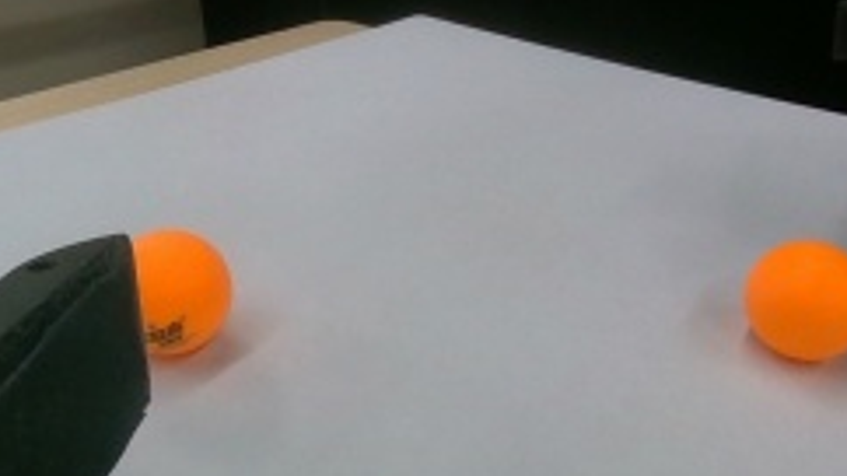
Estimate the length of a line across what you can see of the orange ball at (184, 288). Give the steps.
Physical span: about 3.9 cm
Endpoints: (178, 231), (191, 353)
Apparent span = sqrt((191 - 178)^2 + (353 - 231)^2) = 123 px
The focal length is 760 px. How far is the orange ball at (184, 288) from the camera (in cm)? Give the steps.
Depth = focal length * physical span / apparent span = 760 * 3.9 / 123 = 24.1 cm
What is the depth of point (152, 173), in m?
0.368
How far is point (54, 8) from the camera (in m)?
1.500
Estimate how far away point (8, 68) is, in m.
1.468
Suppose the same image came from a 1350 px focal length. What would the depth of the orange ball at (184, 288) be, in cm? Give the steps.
Depth = focal length * physical span / apparent span = 1350 * 3.9 / 123 = 42.8 cm
